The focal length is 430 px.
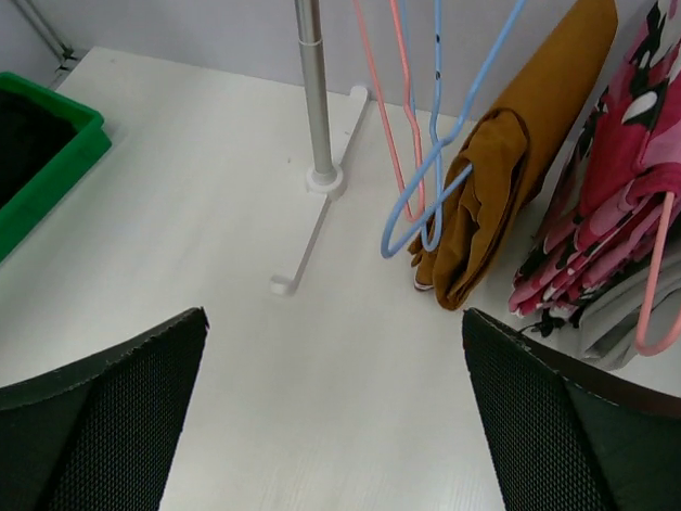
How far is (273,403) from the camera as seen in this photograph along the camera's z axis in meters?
0.501

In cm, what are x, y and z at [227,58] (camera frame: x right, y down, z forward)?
(-19.6, -34.2, 73.3)

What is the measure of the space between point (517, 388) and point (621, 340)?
1.117 ft

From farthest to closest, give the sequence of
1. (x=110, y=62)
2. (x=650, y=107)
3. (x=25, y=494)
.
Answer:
(x=110, y=62) > (x=650, y=107) > (x=25, y=494)

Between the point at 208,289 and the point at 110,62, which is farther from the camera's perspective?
the point at 110,62

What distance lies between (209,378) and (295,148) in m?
0.366

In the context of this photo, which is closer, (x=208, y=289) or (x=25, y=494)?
(x=25, y=494)

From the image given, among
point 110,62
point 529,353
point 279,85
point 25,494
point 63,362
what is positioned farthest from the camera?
point 110,62

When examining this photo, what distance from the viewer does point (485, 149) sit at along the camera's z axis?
27.5 centimetres

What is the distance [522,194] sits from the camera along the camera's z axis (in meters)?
0.324

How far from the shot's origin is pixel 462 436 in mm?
469

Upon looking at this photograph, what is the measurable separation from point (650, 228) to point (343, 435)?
36.1cm

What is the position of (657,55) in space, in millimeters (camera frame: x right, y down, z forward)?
(301, -189, 398)

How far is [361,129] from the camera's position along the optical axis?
0.678 meters

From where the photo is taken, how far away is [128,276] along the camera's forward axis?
1.947ft

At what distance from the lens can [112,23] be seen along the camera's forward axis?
755mm

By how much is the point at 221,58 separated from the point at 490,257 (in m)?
0.609

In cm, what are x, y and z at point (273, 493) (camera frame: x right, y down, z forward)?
(-7.3, 25.9, 45.9)

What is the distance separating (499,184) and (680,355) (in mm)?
397

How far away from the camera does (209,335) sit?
544mm

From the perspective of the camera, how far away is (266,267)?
1.910 ft

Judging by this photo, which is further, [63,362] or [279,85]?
[279,85]

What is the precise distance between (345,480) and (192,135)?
0.566 m
